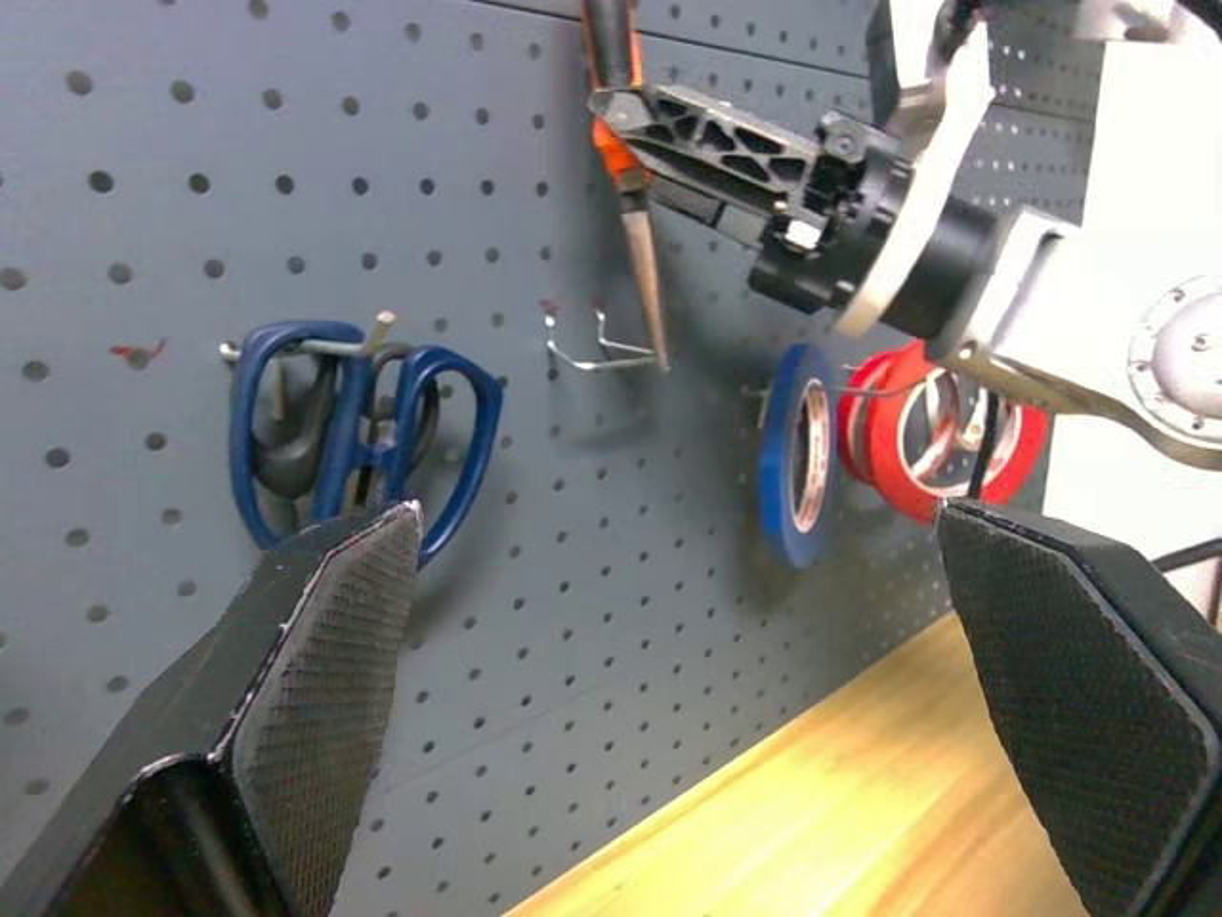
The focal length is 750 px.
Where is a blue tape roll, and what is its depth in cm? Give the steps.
Location: (787, 478)
Endpoints: (797, 346), (797, 566)
Apparent span = 566 - 346 = 220 px
True span: about 11.1 cm
Depth = focal length * true span / apparent span = 750 * 11.1 / 220 = 37.8 cm
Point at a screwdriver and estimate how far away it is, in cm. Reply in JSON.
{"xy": [613, 48], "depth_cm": 24.2}
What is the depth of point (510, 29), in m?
0.262
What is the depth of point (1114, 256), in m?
0.226
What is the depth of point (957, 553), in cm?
10.2
